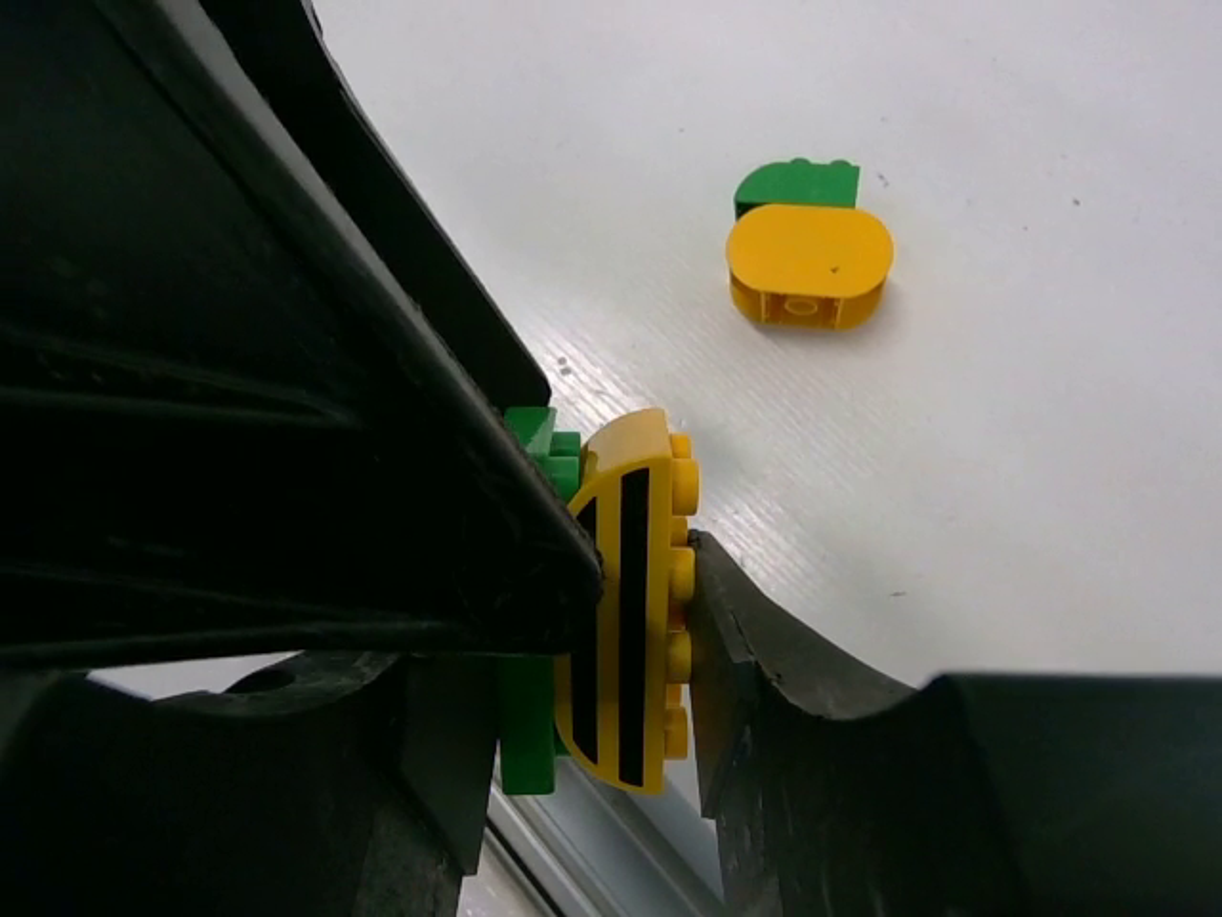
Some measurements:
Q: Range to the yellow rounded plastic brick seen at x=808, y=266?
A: Roughly 0.285 meters.
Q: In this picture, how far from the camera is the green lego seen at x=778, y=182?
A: Roughly 0.297 meters.
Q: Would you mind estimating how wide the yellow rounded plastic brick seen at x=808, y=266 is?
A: Roughly 0.060 meters.
